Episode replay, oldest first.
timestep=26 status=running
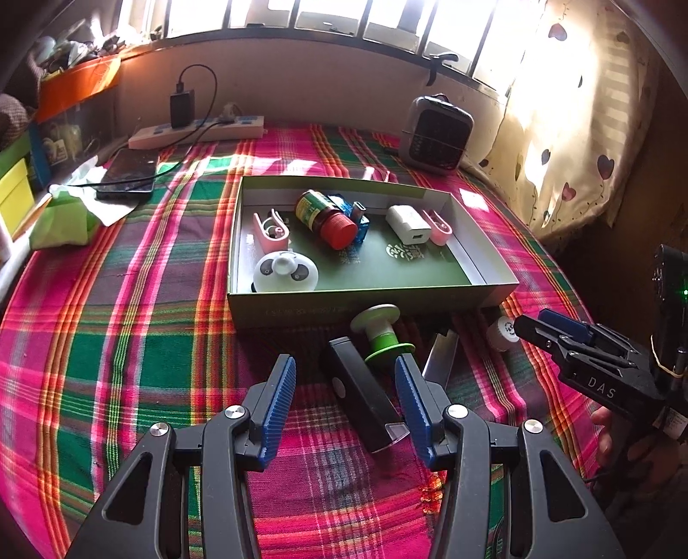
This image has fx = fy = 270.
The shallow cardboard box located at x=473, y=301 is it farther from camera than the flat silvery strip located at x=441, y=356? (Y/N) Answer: Y.
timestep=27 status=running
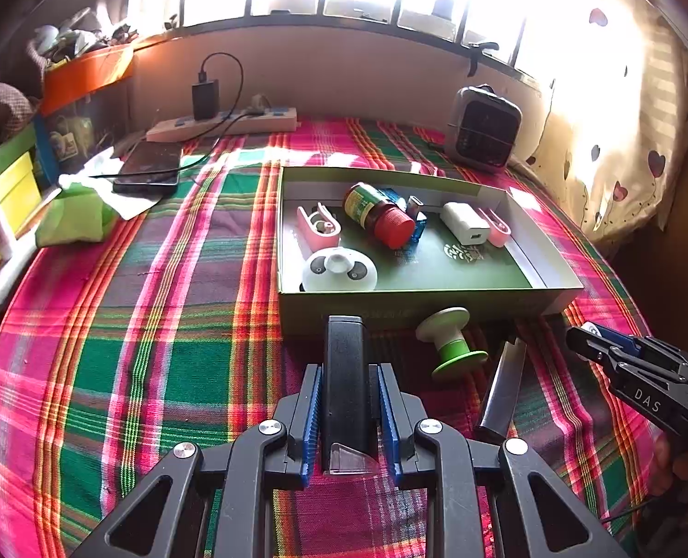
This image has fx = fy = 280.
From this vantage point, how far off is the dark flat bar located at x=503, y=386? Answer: 138 millimeters.
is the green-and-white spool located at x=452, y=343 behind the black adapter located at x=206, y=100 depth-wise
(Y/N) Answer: N.
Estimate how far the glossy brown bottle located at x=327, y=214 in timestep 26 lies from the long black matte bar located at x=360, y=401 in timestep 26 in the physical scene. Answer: 148 millimeters.
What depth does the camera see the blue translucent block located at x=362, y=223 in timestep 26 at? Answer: 227 millimeters.
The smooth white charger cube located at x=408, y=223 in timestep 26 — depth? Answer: 244 millimeters.
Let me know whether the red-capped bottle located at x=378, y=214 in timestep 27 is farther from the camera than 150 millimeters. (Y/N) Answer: Y.
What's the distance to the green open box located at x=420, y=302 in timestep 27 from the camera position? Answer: 147 millimeters.
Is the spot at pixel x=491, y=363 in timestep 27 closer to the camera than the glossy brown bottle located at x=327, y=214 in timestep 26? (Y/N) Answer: Y.
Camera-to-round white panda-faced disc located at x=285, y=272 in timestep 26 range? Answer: 171 millimeters.
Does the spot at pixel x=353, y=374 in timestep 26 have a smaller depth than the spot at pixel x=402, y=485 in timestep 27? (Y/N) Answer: N.
